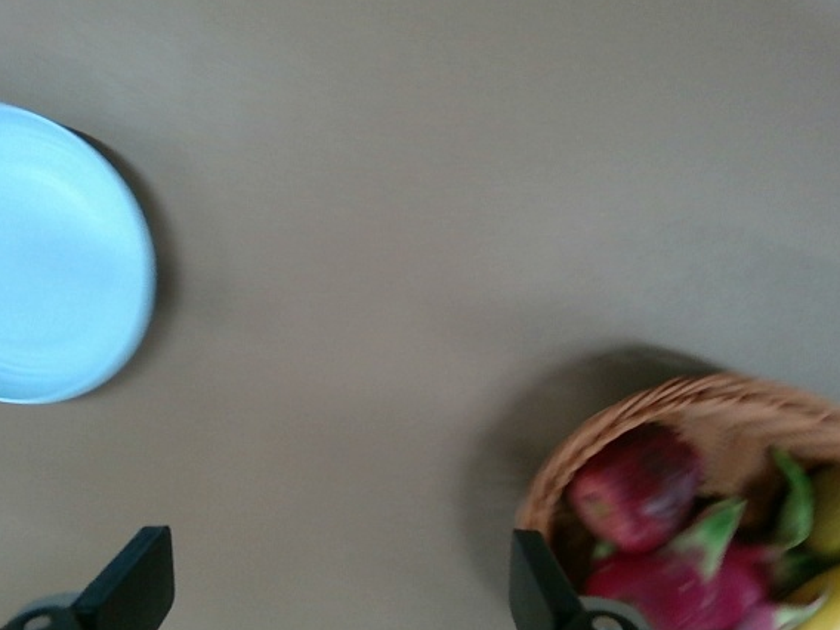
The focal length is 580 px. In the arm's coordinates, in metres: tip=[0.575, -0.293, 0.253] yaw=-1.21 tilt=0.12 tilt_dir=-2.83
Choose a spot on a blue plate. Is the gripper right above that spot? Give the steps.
Blue plate: pixel (28, 268)
Where the gripper would land: (364, 358)
Error right in the image ≈ -0.234 m
Error up in the image ≈ 0.071 m
Image right, in the arm's axes = (cos(yaw), sin(yaw)) = (cos(-1.21), sin(-1.21)) = (0.353, -0.936)
Image up, in the arm's axes = (-sin(yaw), cos(yaw)) = (0.936, 0.353)
Move = error right · image right + error up · image up = -0.234 · (0.353, -0.936) + 0.071 · (0.936, 0.353) = (-0.016, 0.244) m
Target = tip + move = (0.575, -0.293) + (-0.016, 0.244) = (0.559, -0.049) m
Distance to move = √((-0.016)² + 0.244²) = 0.245 m
Lined up (within 0.02 m)? 0.245 ≥ 0.02, so no
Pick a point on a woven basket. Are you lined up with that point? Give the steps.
Woven basket: pixel (735, 416)
Where the gripper would land: (364, 358)
Error right in the image ≈ 0.255 m
Error up in the image ≈ -0.038 m
Image right, in the arm's axes = (cos(yaw), sin(yaw)) = (cos(-1.21), sin(-1.21)) = (0.353, -0.936)
Image up, in the arm's axes = (-sin(yaw), cos(yaw)) = (0.936, 0.353)
Move = error right · image right + error up · image up = 0.255 · (0.353, -0.936) + (-0.038) · (0.936, 0.353) = (0.054, -0.252) m
Target = tip + move = (0.575, -0.293) + (0.054, -0.252) = (0.629, -0.545) m
Distance to move = √(0.054² + (-0.252)²) = 0.258 m
Lined up (within 0.02 m)? 0.258 ≥ 0.02, so no
